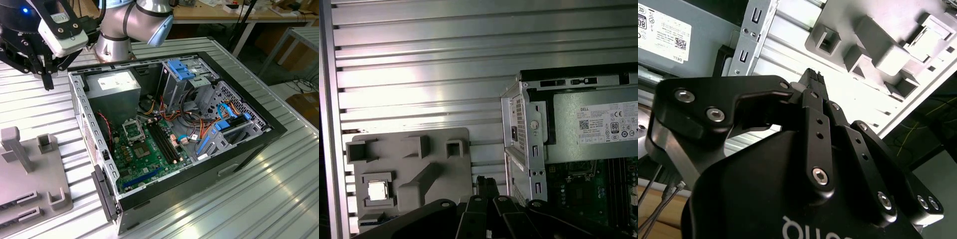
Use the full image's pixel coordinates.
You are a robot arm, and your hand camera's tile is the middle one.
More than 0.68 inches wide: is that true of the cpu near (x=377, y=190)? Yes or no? yes
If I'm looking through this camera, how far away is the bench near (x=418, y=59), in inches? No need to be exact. That's 15 inches.
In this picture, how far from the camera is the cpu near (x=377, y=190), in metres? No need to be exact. 0.35 metres, roughly.
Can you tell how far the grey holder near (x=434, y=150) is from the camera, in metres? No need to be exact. About 0.37 metres.
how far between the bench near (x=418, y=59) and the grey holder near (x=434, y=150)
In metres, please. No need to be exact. roughly 0.17 metres
